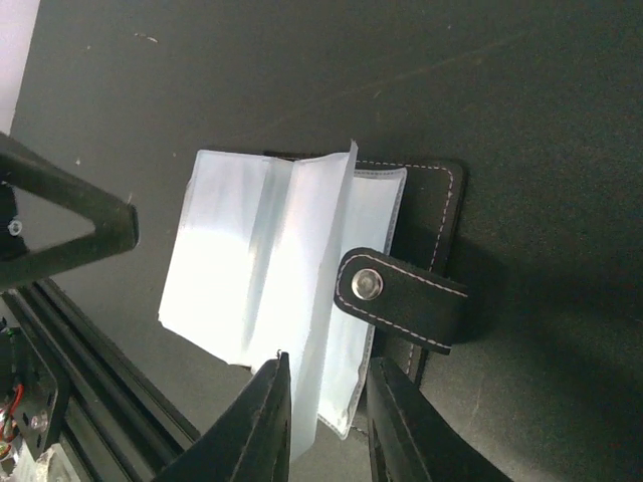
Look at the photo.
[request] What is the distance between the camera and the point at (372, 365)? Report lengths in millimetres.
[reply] The point at (372, 365) is at a depth of 89 millimetres.
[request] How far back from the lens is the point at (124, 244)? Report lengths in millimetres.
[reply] The distance between the lens and the point at (124, 244) is 142 millimetres.
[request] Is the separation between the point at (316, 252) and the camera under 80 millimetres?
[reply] no
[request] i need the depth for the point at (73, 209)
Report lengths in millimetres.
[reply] The point at (73, 209) appears at a camera distance of 137 millimetres.
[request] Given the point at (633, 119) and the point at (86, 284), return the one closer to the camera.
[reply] The point at (633, 119) and the point at (86, 284) differ in depth, and the closer of them is the point at (633, 119).
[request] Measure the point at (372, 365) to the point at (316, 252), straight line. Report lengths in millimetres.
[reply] The straight-line distance between the point at (372, 365) and the point at (316, 252) is 65 millimetres.
